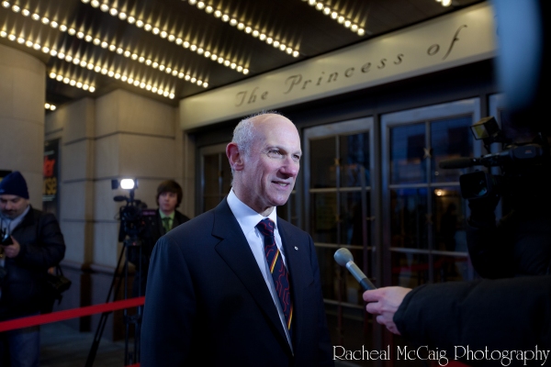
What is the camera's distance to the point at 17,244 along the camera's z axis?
10.0 feet

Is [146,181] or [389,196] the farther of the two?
[146,181]

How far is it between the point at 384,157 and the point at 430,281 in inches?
44.7

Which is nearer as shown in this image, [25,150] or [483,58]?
[483,58]

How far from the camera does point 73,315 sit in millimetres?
2650

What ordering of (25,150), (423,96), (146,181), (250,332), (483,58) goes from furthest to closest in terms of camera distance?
1. (146,181)
2. (25,150)
3. (423,96)
4. (483,58)
5. (250,332)

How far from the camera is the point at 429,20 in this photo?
3420 mm

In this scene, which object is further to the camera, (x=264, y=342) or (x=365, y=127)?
(x=365, y=127)

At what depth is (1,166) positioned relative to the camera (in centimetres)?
436

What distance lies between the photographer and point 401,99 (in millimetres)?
3889

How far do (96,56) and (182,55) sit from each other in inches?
35.8

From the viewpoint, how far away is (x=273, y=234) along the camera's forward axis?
1640 mm

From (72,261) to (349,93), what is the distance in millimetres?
4402

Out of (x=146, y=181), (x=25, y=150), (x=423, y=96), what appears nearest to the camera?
(x=423, y=96)

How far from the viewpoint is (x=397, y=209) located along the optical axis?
3.97 meters

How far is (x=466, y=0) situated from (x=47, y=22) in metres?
3.38

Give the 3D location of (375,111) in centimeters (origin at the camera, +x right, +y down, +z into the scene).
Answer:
(91, -66, 407)

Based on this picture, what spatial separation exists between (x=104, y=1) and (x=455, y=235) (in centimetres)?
337

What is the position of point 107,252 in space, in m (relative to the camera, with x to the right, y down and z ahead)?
(-2.09, 0.87, 5.58)

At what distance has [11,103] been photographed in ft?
14.7

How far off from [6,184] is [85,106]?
2993 mm

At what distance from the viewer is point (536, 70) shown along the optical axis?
107 cm

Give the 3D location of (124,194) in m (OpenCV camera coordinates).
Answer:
(-1.83, 0.13, 5.42)
